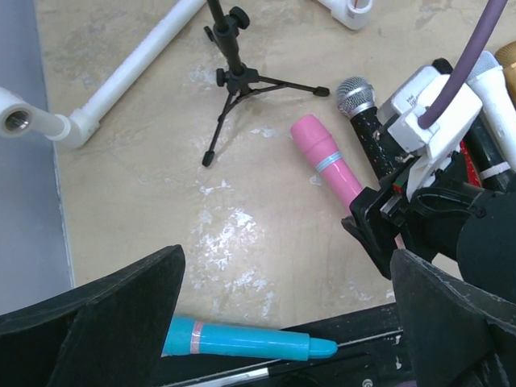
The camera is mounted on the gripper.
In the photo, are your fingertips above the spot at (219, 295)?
Yes.

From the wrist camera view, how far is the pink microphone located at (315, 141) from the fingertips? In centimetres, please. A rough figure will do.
Roughly 30 centimetres.

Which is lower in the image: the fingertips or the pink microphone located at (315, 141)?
The fingertips.

